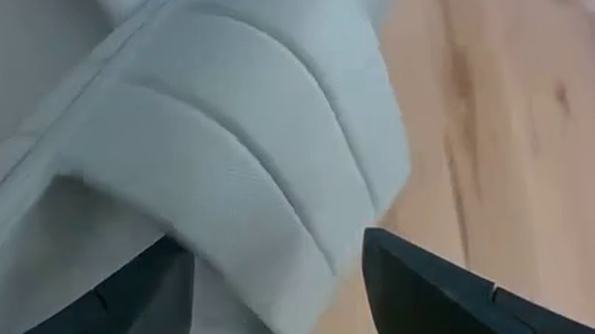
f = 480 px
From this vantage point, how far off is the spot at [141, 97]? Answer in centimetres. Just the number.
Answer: 9.4
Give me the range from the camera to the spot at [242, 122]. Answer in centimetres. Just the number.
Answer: 9.7
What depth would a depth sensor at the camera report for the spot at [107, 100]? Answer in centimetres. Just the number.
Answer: 9.4
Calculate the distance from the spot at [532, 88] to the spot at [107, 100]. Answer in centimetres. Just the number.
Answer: 25.6
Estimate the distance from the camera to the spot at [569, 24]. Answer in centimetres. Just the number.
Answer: 31.5
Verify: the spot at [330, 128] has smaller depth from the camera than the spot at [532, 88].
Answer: yes
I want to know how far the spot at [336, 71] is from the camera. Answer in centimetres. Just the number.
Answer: 11.2
